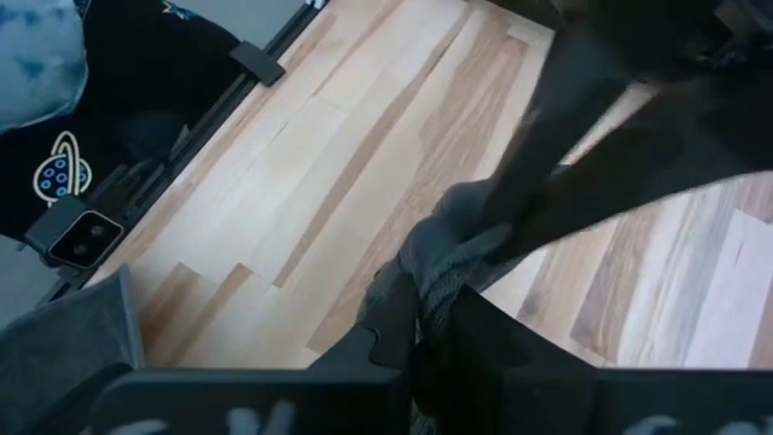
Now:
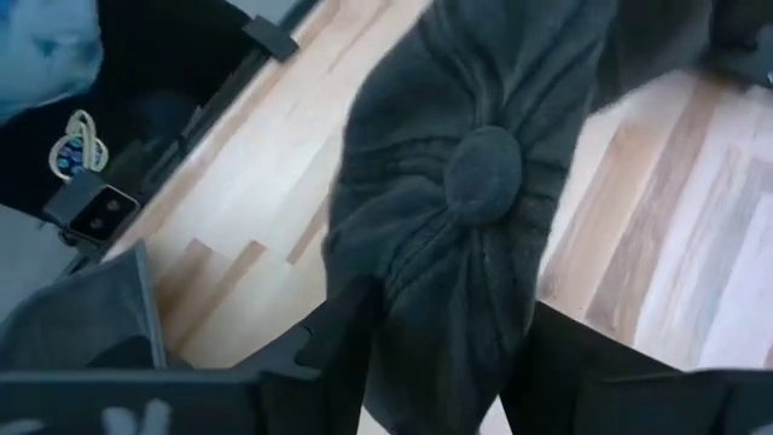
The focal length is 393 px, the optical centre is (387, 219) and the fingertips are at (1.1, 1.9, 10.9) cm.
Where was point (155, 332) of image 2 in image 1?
[138, 359]
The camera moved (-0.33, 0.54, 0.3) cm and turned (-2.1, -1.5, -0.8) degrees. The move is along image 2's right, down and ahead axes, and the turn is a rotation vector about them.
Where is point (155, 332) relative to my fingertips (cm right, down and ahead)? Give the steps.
Same point in image 1: (138, 359)
Lens distortion: small
Corrected for the turn = (138, 359) rotated by (2.1, 1.5, 0.8) degrees = (153, 338)
Parallax in y = 338 - 332 = 6 px, too small to triangulate
Depth ≈ 23.7 cm
Right of the camera = (x - centre x) · depth / focal length = (155 - 387) · 23.7 / 393 = -14.0 cm
Down from the camera = (y - centre y) · depth / focal length = (332 - 219) · 23.7 / 393 = 6.8 cm
From the fingertips = (right, down, depth) - fingertips = (-14.0, 6.8, 23.7) - (1.1, 1.9, 10.9) = (-15.1, 4.9, 12.8) cm
Between the fingers? no
